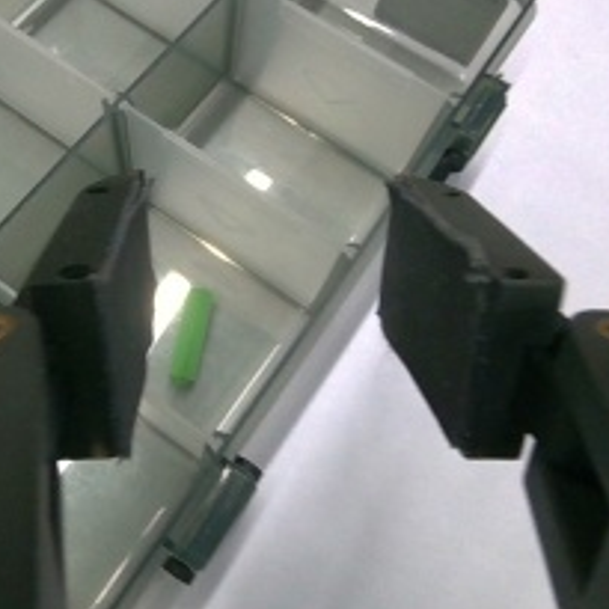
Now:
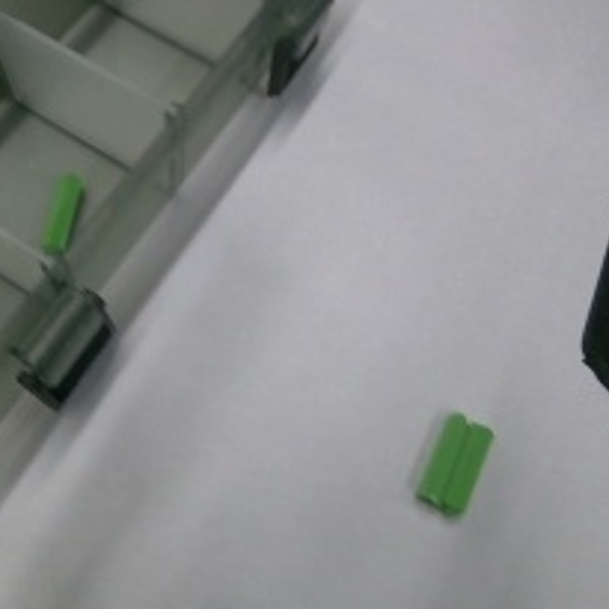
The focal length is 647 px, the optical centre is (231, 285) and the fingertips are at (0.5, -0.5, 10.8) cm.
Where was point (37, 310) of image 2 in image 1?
[195, 495]
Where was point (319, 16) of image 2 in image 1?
[492, 124]
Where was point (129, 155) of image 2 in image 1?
[285, 282]
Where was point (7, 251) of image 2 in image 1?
[179, 427]
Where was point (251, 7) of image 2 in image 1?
[427, 116]
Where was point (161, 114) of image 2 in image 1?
[335, 252]
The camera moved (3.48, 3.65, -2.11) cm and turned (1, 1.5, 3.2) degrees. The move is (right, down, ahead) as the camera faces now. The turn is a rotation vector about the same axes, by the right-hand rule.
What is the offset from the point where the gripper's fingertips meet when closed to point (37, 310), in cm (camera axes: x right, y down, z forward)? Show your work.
In image 1: (195, 495)
Lens distortion: small
With the camera's turn undone = (195, 495) rotated by (-1, -1.5, -3.2) degrees = (190, 510)
Shift in y = 510 - 310 = 200 px
Pixels from centre = 510 - 285 = 225 px
Depth = (focal length · move down - pixels from centre · move ahead) / shift = (647 · 3.65 - 225 · (-2.11)) / 200 = (2361.55 - (-474.75)) / 200 = 2836.3 / 200 = 14.2 cm
Right of the camera = (x - centre x) · depth / focal length = (37 - 231) · 14.2 / 647 = -4.3 cm
Down from the camera = (y - centre y) · depth / focal length = (310 - 285) · 14.2 / 647 = 0.5 cm
From the fingertips = (right, down, depth) - fingertips = (-4.3, 0.5, 14.2) - (0.5, -0.5, 10.8) = (-4.8, 1.0, 3.4) cm
If I closed now, would that point be between the fingertips? no
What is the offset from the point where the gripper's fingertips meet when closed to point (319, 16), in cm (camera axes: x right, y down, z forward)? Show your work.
In image 1: (492, 124)
Lens distortion: small
With the camera's turn undone = (492, 124) rotated by (-1, -1.5, -3.2) degrees = (463, 124)
Shift in x = 463 - 319 = 144 px
Pixels from centre = 463 - 231 = 232 px
Depth = (focal length · move right - pixels from centre · move ahead) / shift = (647 · 3.48 - 232 · (-2.11)) / 144 = (2251.56 - (-489.52)) / 144 = 2741.08 / 144 = 19.0 cm
Right of the camera = (x - centre x) · depth / focal length = (319 - 231) · 19.0 / 647 = 2.6 cm
Down from the camera = (y - centre y) · depth / focal length = (16 - 285) · 19.0 / 647 = -7.9 cm
From the fingertips = (right, down, depth) - fingertips = (2.6, -7.9, 19.0) - (0.5, -0.5, 10.8) = (2.1, -7.4, 8.2) cm
If I closed now, would that point be between the fingertips? no
